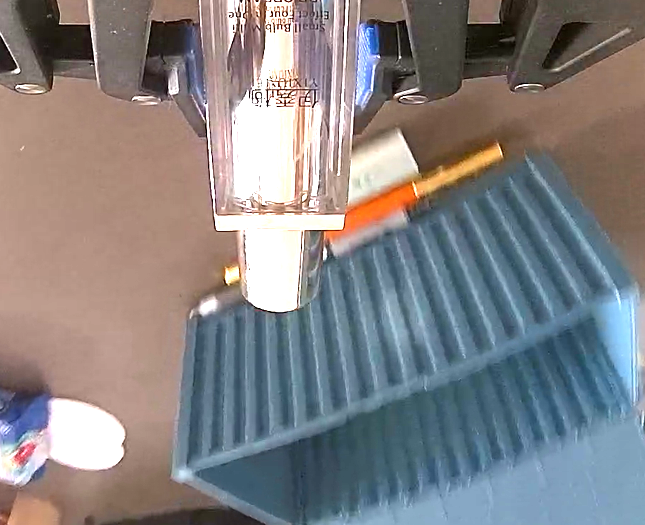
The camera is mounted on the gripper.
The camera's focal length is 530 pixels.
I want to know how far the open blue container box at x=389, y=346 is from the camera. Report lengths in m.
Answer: 0.218m
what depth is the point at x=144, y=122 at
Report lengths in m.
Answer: 0.213m
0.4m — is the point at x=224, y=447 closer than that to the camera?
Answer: yes
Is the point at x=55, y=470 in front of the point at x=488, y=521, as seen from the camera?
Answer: no
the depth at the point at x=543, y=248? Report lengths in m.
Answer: 0.208m
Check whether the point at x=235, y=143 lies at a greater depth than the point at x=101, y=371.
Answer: no
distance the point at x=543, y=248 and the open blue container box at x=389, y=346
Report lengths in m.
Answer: 0.076m
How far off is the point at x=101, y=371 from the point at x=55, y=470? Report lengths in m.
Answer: 0.185m
